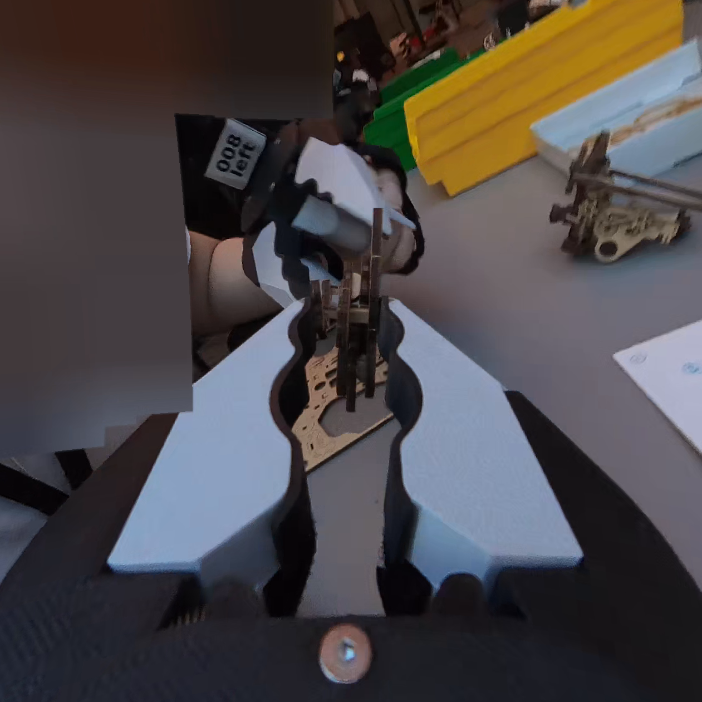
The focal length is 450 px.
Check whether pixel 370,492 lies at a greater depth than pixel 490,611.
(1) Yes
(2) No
(1) Yes
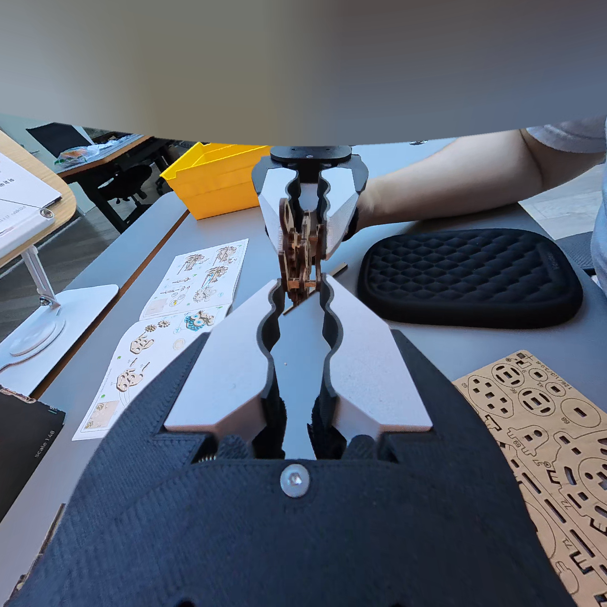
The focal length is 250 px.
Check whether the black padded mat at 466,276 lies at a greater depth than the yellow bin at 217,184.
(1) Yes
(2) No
(2) No
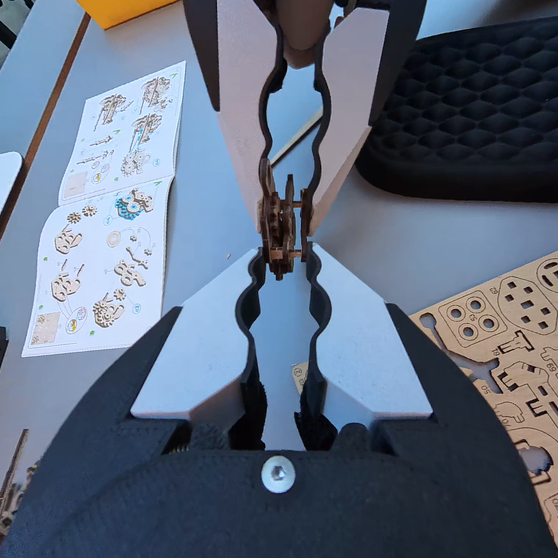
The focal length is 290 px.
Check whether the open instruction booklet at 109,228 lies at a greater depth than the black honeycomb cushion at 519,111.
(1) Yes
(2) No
(1) Yes
